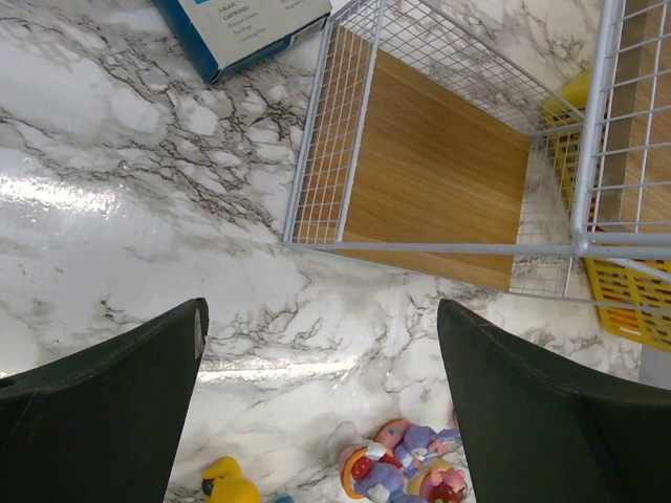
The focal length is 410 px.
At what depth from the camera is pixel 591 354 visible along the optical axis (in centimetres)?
63.5

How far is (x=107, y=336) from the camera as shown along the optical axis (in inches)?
10.87

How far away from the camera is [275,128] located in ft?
1.09

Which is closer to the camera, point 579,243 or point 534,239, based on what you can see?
point 579,243

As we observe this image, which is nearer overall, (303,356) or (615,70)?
(615,70)

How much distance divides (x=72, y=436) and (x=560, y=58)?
0.66m

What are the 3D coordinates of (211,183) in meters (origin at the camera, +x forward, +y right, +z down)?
(0.308, -0.095, -0.055)

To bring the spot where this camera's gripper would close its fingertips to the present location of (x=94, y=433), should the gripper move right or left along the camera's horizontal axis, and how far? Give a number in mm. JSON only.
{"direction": "left", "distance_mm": 43}

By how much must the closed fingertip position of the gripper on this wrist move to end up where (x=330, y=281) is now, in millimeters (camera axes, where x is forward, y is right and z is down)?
(220, 0, 3)

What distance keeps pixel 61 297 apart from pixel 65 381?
22.3 cm

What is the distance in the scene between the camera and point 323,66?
0.34 metres

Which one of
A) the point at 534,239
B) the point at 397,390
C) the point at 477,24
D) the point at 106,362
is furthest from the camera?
the point at 534,239

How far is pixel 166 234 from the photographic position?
0.960 feet

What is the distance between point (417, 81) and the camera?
396 mm

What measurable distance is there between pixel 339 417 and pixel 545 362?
325 millimetres

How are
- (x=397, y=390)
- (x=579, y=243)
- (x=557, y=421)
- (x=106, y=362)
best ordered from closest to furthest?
(x=557, y=421)
(x=106, y=362)
(x=579, y=243)
(x=397, y=390)

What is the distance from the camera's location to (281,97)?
0.34 m

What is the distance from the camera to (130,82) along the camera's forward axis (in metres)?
0.28

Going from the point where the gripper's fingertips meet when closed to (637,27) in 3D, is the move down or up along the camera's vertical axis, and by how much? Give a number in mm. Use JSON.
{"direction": "up", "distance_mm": 99}

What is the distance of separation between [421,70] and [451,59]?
0.05 meters

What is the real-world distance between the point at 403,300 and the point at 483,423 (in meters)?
0.32

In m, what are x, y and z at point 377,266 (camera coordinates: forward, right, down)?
(0.398, 0.038, 0.010)

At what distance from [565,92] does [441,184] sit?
236mm

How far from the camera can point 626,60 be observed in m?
0.14

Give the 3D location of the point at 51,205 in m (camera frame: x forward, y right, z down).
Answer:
(0.255, -0.180, -0.032)

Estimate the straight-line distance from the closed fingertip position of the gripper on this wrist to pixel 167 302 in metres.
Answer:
0.19

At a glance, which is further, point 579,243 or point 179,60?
point 179,60
